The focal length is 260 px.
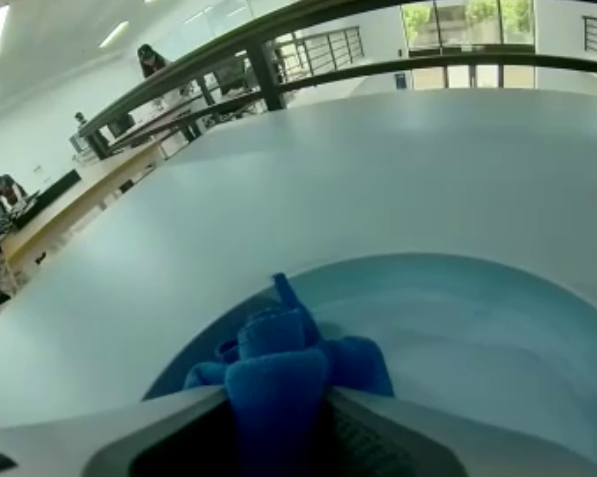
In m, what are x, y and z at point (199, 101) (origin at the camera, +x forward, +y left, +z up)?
(2.458, 0.996, 1.437)

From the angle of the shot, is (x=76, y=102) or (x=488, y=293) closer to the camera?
(x=488, y=293)

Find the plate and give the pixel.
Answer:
(541, 361)

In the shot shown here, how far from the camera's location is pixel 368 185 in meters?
0.282

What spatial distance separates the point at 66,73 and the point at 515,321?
7.261 meters

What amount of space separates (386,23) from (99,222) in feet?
25.053

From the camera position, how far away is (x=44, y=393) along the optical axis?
0.538ft

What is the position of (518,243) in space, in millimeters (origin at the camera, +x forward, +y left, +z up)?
(171, -167, -2)

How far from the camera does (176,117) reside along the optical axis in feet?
7.340

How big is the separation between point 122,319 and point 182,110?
2614 mm

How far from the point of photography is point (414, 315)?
13.6cm

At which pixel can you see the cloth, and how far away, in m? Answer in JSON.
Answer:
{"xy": [280, 423], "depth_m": 0.080}

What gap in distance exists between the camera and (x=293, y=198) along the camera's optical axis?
30.3cm

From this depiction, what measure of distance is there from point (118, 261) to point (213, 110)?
94.3 centimetres

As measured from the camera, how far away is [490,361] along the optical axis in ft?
0.365

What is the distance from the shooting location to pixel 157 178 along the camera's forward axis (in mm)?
537

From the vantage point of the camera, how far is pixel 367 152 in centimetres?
34.6

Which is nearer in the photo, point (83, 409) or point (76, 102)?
point (83, 409)

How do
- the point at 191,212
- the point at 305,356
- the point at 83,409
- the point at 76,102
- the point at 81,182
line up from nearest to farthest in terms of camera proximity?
the point at 305,356
the point at 83,409
the point at 191,212
the point at 81,182
the point at 76,102
